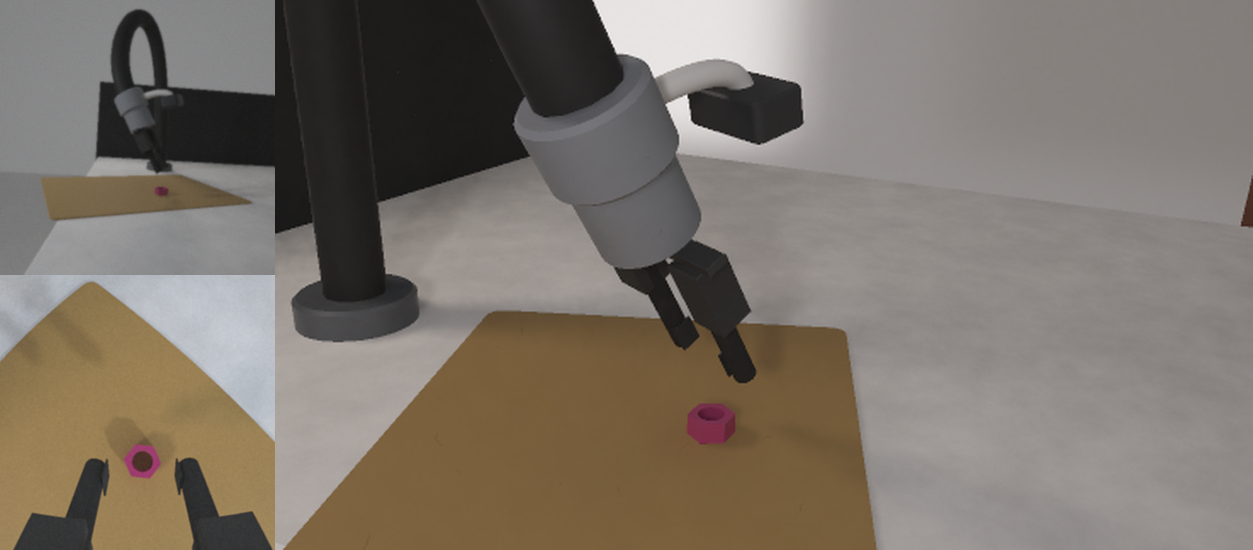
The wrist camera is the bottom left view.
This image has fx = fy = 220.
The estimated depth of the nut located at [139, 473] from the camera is 17.0 centimeters.
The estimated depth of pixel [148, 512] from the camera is 17.8 centimeters.
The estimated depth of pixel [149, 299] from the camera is 20.8 centimeters.
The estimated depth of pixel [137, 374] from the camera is 19.5 centimeters.
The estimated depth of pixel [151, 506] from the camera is 17.9 centimeters.
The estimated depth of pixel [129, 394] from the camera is 19.3 centimeters.
